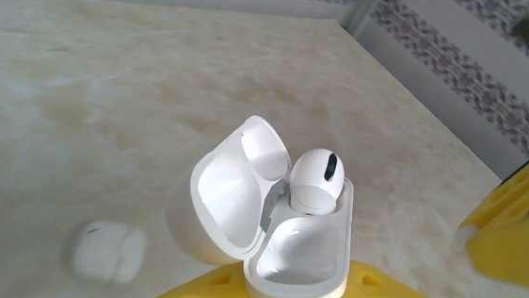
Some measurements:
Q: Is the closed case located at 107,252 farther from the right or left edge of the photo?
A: right
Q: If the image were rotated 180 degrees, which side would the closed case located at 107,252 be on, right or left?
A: right
